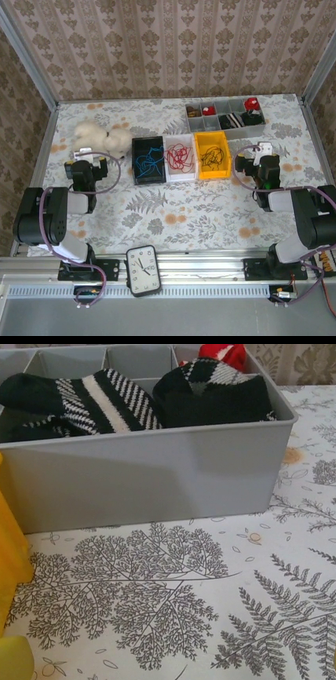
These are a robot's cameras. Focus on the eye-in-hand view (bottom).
measured fingertip distance to the grey tray at 148,477: 130mm
